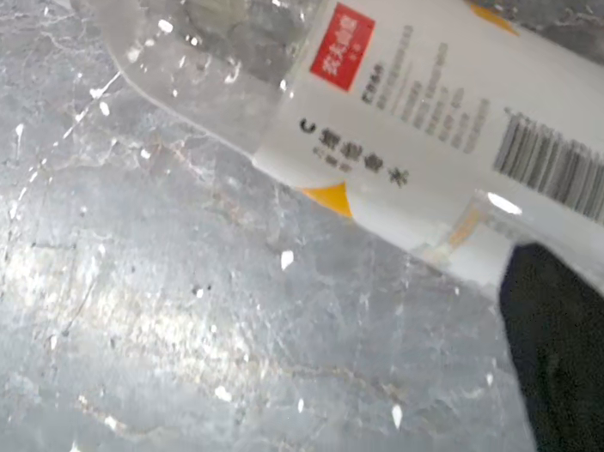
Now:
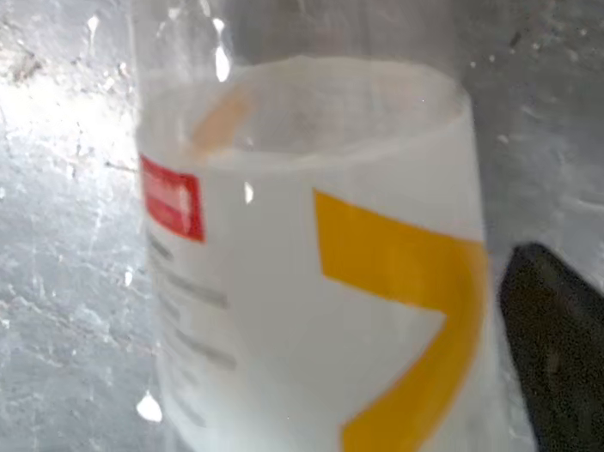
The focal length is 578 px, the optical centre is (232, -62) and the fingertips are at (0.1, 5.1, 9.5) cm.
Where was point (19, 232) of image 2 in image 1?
out of view
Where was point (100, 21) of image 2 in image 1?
[25, 127]
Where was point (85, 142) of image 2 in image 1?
[15, 228]
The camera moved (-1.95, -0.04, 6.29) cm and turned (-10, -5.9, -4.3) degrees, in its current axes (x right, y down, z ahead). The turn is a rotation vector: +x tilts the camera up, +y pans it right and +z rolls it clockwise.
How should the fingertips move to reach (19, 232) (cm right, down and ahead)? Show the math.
Same point in image 1: out of view, so can't triangulate
Depth ≈ 17.0 cm
Right of the camera ≈ -6.3 cm
Down from the camera ≈ 8.1 cm
Offset = (right, down, depth) - fingertips = (-6.3, 8.1, 17.0) - (0.1, 5.1, 9.5) = (-6.4, 3.0, 7.5) cm
Between the fingers? no
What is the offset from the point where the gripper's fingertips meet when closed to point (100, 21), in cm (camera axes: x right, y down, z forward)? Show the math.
Same point in image 1: (25, 127)
Lens distortion: small, but non-square pixels can throw off triangulation
Depth ≈ 16.0 cm
Right of the camera ≈ -3.7 cm
Down from the camera ≈ 2.1 cm
Offset = (right, down, depth) - fingertips = (-3.7, 2.1, 16.0) - (0.1, 5.1, 9.5) = (-3.8, -3.0, 6.5) cm
Between the fingers? no
